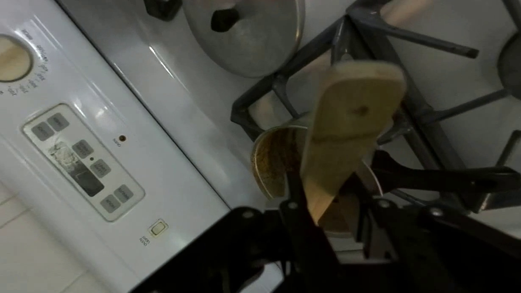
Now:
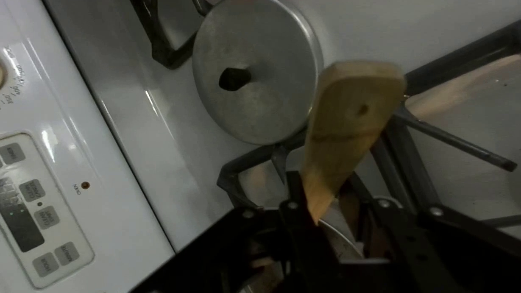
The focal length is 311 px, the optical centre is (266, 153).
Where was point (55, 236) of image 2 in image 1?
[111, 182]
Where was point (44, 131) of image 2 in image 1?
[76, 99]
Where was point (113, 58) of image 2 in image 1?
[113, 21]
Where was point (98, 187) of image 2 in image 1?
[133, 138]
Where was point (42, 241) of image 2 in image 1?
[102, 186]
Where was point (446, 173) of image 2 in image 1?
[426, 71]
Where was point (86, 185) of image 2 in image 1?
[123, 137]
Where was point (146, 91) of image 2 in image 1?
[150, 47]
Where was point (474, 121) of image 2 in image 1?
[445, 17]
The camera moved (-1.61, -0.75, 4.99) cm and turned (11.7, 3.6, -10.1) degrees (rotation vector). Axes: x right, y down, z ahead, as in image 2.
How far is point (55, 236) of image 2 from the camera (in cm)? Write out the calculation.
Match in image 1: (111, 182)
Lens distortion: small
Without the rotation = (111, 182) rotated by (-11.7, -3.6, 10.1) degrees = (72, 218)
Shift in y = 218 - 236 = -18 px
Pixels from centre = 218 - 153 = 65 px
Depth = (focal length * move down - pixels from centre * move ahead) / shift = (311 * (-0.75) - 65 * 4.99) / (-18) = (-233.25 - 324.35) / (-18) = -557.6 / (-18) = 31.0 cm
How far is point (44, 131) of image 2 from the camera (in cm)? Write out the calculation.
Match in image 1: (76, 99)
Lens distortion: small
Without the rotation = (76, 99) rotated by (-11.7, -3.6, 10.1) degrees = (61, 127)
Shift in x = 61 - 44 = 17 px
Pixels from centre = 61 - 266 = -205 px
Depth = (focal length * move right - pixels from centre * move ahead) / shift = (311 * (-1.61) - (-205) * 4.99) / 17 = (-500.71 - (-1022.95)) / 17 = 522.24 / 17 = 30.7 cm
